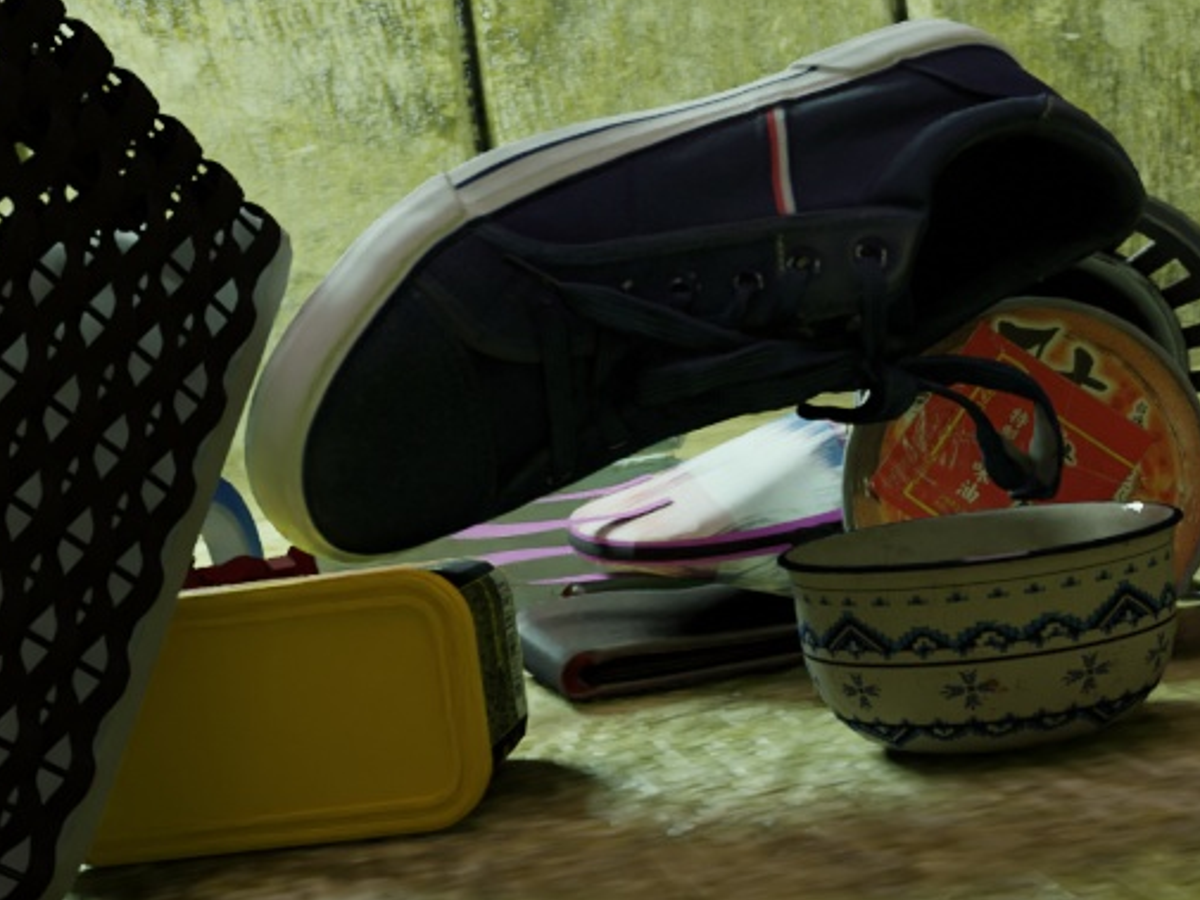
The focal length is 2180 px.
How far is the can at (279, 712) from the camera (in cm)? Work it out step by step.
Opposite edges: (130, 732), (524, 690)
Physical size parallel to the image plane ≈ 11.8 cm
Apparent size = sqrt((524 - 130)^2 + (732 - 690)^2) = 396 px
Depth = focal length * physical size / apparent size = 2180 * 11.8 / 396 = 65.0 cm
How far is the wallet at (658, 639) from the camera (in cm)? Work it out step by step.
Opposite edges: (520, 647), (795, 623)
Physical size parallel to the image plane ≈ 10.4 cm
Apparent size = sqrt((795 - 520)^2 + (647 - 623)^2) = 276 px
Depth = focal length * physical size / apparent size = 2180 * 10.4 / 276 = 82.1 cm
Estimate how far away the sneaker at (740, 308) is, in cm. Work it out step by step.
Opposite edges: (247, 438), (1132, 160)
Physical size parallel to the image plane ≈ 27.2 cm
Apparent size = sqrt((1132 - 247)^2 + (438 - 160)^2) = 928 px
Depth = focal length * physical size / apparent size = 2180 * 27.2 / 928 = 63.9 cm
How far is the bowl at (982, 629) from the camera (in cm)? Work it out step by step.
Opposite edges: (802, 655), (1177, 606)
Physical size parallel to the image plane ≈ 10.9 cm
Apparent size = sqrt((1177 - 802)^2 + (655 - 606)^2) = 378 px
Depth = focal length * physical size / apparent size = 2180 * 10.9 / 378 = 62.9 cm
